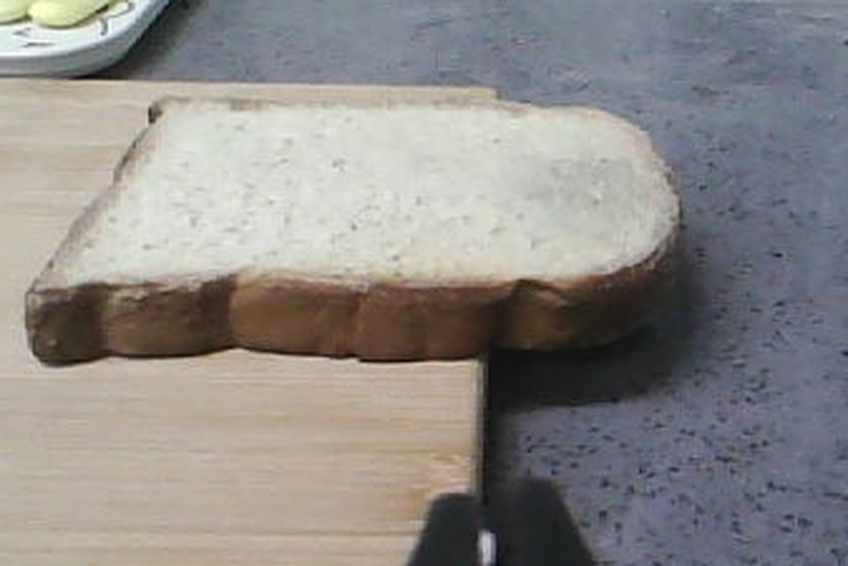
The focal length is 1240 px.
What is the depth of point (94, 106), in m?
0.387
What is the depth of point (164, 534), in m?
0.212
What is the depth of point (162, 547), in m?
0.210
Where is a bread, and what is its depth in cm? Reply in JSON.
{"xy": [368, 227], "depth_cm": 27.9}
